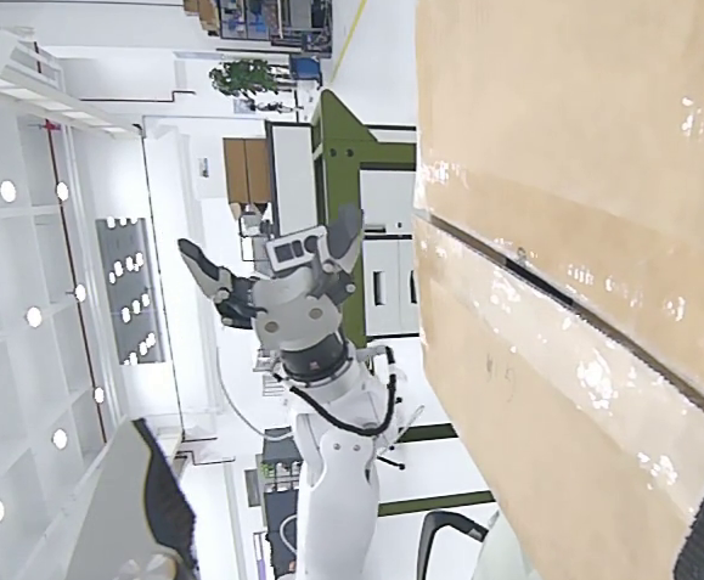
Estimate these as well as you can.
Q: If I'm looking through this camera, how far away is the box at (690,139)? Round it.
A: 12 centimetres.
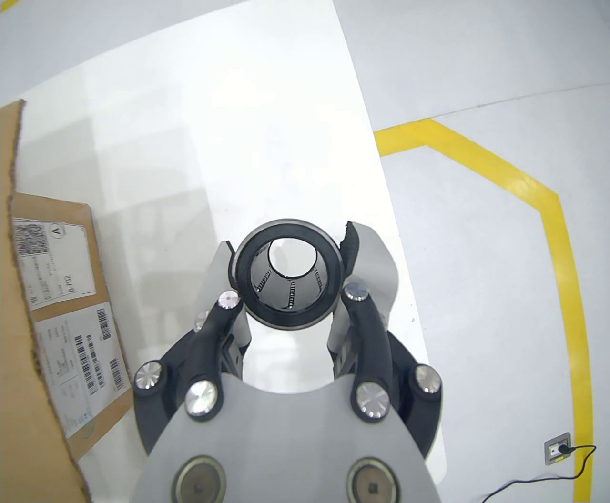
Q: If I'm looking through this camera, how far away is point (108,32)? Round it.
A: 90 centimetres.
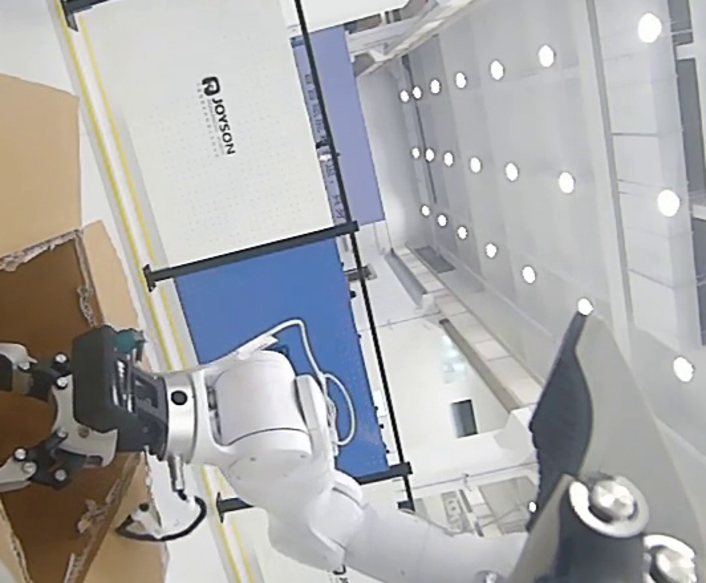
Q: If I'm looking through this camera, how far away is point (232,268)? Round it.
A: 338 centimetres.
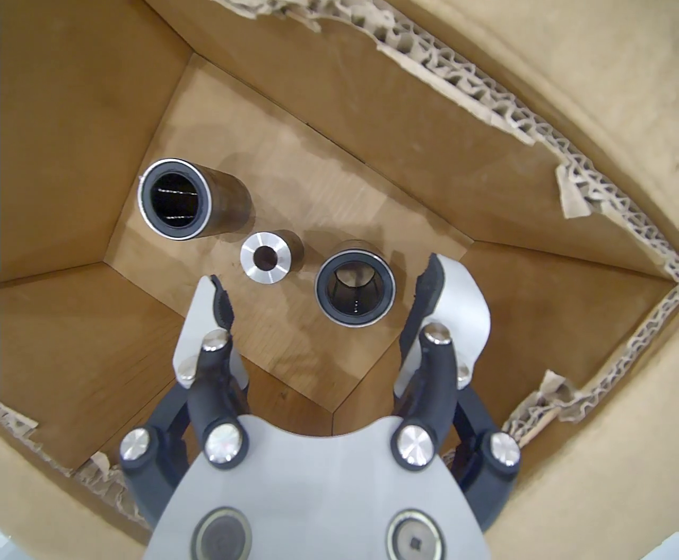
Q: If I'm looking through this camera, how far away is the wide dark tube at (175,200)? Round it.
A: 18 centimetres.
